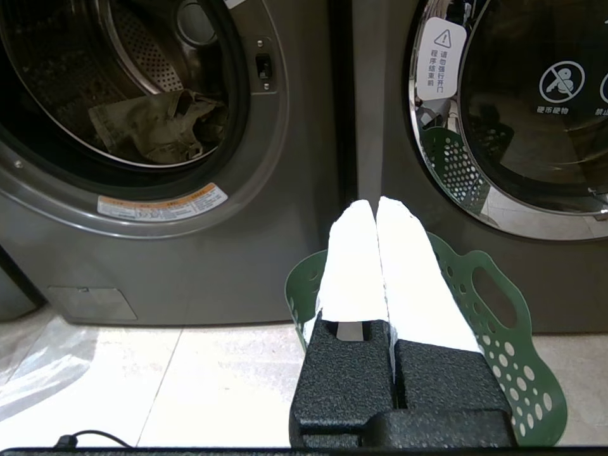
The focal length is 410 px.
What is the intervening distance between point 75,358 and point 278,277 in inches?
20.15

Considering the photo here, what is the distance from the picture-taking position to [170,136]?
34.24 inches

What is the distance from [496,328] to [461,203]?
0.659ft

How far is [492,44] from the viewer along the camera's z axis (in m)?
0.491

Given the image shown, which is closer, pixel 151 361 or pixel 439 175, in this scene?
pixel 439 175

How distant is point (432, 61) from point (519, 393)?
0.476 m

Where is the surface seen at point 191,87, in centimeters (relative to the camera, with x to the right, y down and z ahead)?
(-29.8, -37.9, 113.4)

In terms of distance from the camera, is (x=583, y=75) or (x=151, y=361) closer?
(x=583, y=75)

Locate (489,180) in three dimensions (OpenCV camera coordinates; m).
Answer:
(0.284, -0.073, 0.607)

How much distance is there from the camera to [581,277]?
727mm

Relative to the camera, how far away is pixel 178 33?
1.083m

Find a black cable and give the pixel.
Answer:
[106, 435]

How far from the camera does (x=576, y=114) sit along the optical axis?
53.3 centimetres

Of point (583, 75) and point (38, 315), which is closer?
point (583, 75)

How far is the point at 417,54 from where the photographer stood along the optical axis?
0.514 metres

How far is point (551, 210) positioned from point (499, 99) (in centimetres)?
21.3

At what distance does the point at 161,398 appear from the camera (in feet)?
2.851

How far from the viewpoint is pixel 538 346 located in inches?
33.41
